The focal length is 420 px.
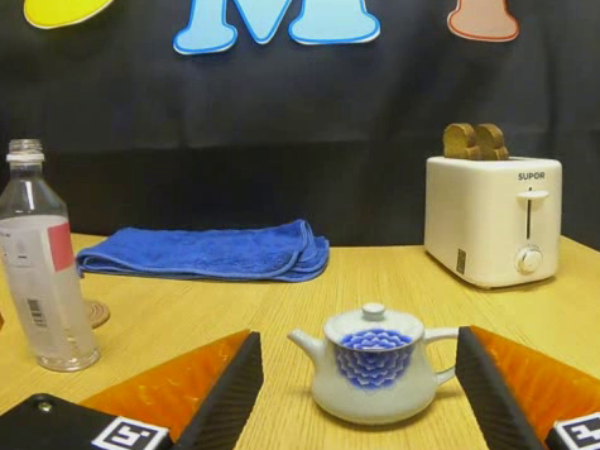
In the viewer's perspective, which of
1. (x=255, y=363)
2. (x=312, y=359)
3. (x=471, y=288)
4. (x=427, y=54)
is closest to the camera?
(x=255, y=363)

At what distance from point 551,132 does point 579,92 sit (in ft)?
0.343

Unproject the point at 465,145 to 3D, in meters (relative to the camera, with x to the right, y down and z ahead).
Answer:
(0.211, -0.111, 0.475)

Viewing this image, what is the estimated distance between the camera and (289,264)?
20.58 inches

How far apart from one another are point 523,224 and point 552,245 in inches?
2.20

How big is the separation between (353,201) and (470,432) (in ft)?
1.606

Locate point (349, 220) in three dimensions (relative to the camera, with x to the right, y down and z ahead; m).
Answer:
(0.081, -0.007, 0.664)

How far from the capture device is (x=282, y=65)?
0.606m

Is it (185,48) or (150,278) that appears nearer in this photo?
(150,278)

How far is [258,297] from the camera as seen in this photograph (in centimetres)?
46.4

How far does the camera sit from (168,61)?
24.22 inches

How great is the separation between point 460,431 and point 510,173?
301 millimetres

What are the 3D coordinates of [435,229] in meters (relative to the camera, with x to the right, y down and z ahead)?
(0.188, 0.011, 0.545)

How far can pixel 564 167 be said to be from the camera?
616mm

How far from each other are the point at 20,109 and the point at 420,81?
76.9 centimetres

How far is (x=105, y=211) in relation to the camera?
69.6cm

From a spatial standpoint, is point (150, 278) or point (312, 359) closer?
point (312, 359)

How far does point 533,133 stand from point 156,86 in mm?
674

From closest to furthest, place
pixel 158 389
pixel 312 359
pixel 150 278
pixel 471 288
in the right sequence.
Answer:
pixel 158 389
pixel 312 359
pixel 471 288
pixel 150 278

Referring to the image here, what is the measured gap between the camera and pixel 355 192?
25.66 inches

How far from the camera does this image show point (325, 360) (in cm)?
23.5

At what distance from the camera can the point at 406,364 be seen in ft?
0.707

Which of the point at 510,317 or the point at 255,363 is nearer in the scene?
the point at 255,363
